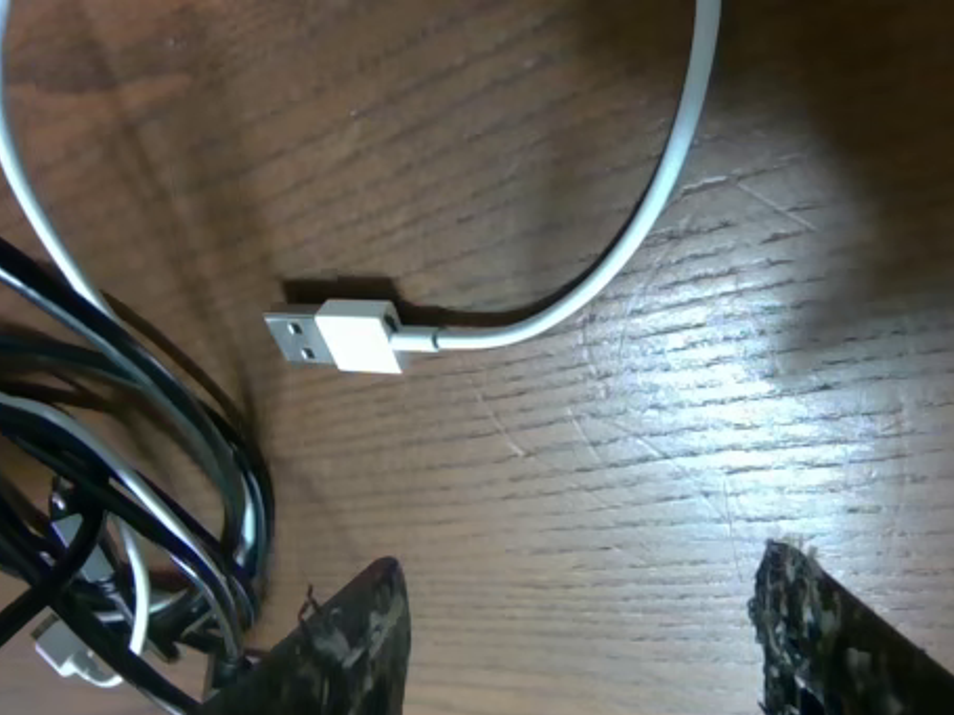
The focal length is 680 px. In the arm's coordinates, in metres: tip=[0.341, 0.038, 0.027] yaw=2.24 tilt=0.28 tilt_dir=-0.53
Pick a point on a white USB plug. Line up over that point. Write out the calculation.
White USB plug: at (342, 338)
Spot straight below the gripper: (621, 458)
Gap right in the picture ≈ -0.054 m
Gap up in the picture ≈ 0.019 m
Picture right, in the arm's axes = (cos(yaw), sin(yaw)) = (cos(2.24), sin(2.24)) = (-0.620, 0.784)
Picture up, in the arm's axes = (-sin(yaw), cos(yaw)) = (-0.784, -0.620)
Move = gap right × picture right + gap up × picture up = -0.054 × (-0.620, 0.784) + 0.019 × (-0.784, -0.620) = (0.019, -0.054) m
New position = tip + move = (0.341, 0.038) + (0.019, -0.054) = (0.360, -0.016) m
Length of the move = √(0.019² + (-0.054)²) = 0.057 m
Lined up already (within 0.02 m)? 0.057 ≥ 0.02, so no
